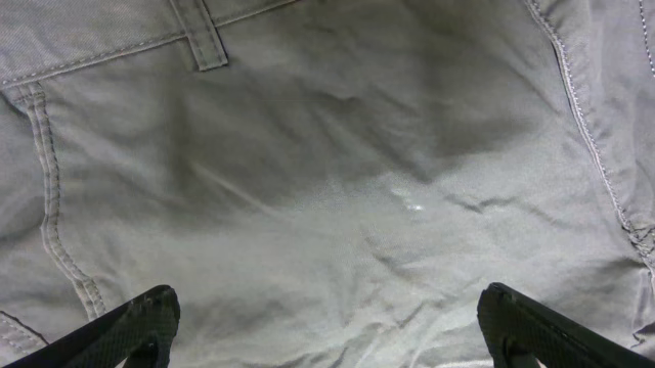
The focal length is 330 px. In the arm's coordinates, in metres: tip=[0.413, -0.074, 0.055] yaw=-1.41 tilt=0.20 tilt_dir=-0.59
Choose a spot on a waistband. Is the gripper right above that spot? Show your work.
Waistband: pixel (62, 35)
Going straight down, the gripper lands at: (310, 215)
Offset right in the picture ~ -0.089 m
Offset up in the picture ~ 0.076 m
Picture right, in the arm's axes = (cos(yaw), sin(yaw)) = (cos(-1.41), sin(-1.41)) = (0.160, -0.987)
Picture up, in the arm's axes = (-sin(yaw), cos(yaw)) = (0.987, 0.160)
Move = offset right * picture right + offset up * picture up = -0.089 * (0.160, -0.987) + 0.076 * (0.987, 0.160) = (0.061, 0.100) m
New position = tip + move = (0.413, -0.074) + (0.061, 0.100) = (0.474, 0.026) m
Distance to move = sqrt(0.061**2 + 0.100**2) = 0.117 m
Lined up (within 0.02 m)? 0.117 >= 0.02, so no
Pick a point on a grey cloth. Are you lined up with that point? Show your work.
Grey cloth: pixel (394, 158)
Going straight down, the gripper lands at: (310, 215)
Offset right in the picture ~ 0.039 m
Offset up in the picture ~ 0.027 m
Picture right, in the arm's axes = (cos(yaw), sin(yaw)) = (cos(-1.41), sin(-1.41)) = (0.160, -0.987)
Picture up, in the arm's axes = (-sin(yaw), cos(yaw)) = (0.987, 0.160)
Move = offset right * picture right + offset up * picture up = 0.039 * (0.160, -0.987) + 0.027 * (0.987, 0.160) = (0.033, -0.034) m
New position = tip + move = (0.413, -0.074) + (0.033, -0.034) = (0.446, -0.108) m
Distance to move = sqrt(0.033**2 + (-0.034)**2) = 0.047 m
Lined up (within 0.02 m)? 0.047 >= 0.02, so no
